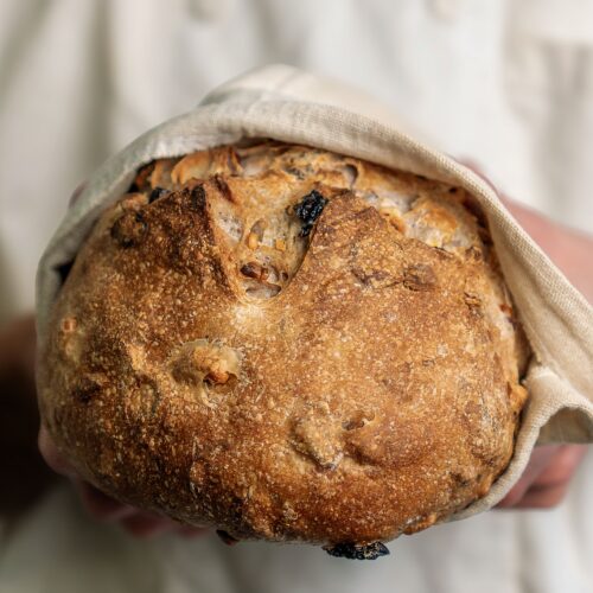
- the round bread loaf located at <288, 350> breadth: 17.5cm
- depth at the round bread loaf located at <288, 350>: 43.5cm
